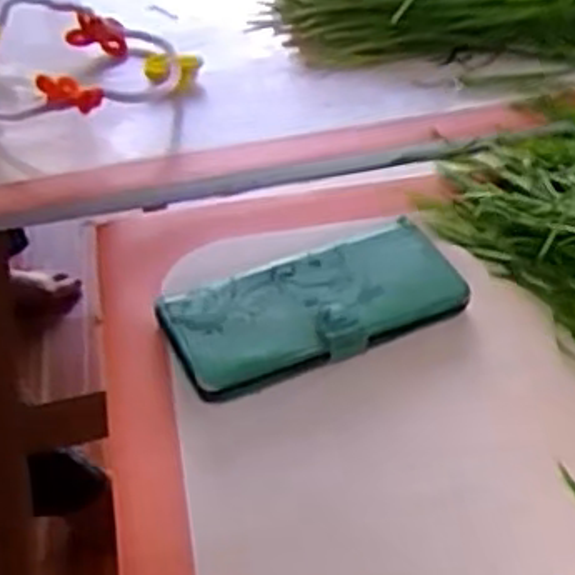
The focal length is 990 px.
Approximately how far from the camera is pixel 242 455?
0.496 m

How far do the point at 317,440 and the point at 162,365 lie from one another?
92mm

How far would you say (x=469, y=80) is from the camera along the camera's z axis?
2.426 ft

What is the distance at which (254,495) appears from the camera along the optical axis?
477 millimetres

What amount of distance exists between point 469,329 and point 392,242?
0.228 ft

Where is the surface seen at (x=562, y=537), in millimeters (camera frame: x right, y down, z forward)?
(127, 115, 453)

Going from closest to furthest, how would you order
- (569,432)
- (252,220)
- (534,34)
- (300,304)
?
1. (569,432)
2. (300,304)
3. (252,220)
4. (534,34)

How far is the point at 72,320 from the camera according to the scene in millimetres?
1546

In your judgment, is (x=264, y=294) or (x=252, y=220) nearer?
(x=264, y=294)

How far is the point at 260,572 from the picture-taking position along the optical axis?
0.447 metres

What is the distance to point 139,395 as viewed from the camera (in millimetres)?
517

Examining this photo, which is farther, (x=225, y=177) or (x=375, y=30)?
(x=375, y=30)

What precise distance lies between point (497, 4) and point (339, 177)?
8.14 inches

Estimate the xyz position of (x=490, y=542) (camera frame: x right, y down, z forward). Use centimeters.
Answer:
(9.3, 11.7, 45.2)

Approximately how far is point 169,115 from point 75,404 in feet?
1.007

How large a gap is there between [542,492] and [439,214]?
20.6 cm

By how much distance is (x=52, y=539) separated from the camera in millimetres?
1246

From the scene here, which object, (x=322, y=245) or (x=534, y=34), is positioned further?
(x=534, y=34)

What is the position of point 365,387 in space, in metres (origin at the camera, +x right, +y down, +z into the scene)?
(0.042, 0.053, 0.525)

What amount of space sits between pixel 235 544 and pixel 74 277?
1157 millimetres

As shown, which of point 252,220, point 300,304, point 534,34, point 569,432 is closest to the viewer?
point 569,432

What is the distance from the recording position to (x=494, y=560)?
0.444 m

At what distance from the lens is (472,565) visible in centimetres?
44.3
